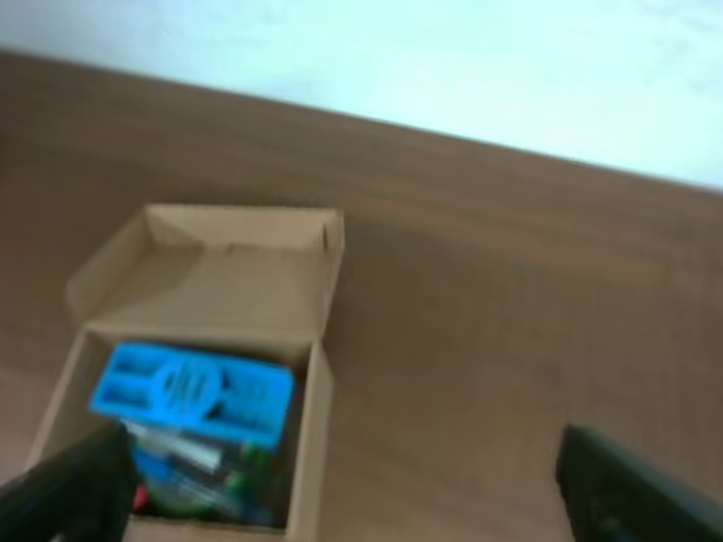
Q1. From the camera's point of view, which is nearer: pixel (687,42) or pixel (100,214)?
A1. Pixel (687,42).

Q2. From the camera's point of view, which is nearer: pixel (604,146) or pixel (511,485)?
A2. Pixel (511,485).

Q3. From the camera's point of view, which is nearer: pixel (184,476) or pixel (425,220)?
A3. Pixel (184,476).

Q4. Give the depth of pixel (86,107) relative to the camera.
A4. About 0.666 metres.

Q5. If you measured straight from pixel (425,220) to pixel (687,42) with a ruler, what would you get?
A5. About 0.283 metres.

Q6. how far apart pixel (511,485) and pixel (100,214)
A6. About 0.522 metres.

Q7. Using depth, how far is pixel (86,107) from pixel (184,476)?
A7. About 0.560 metres.

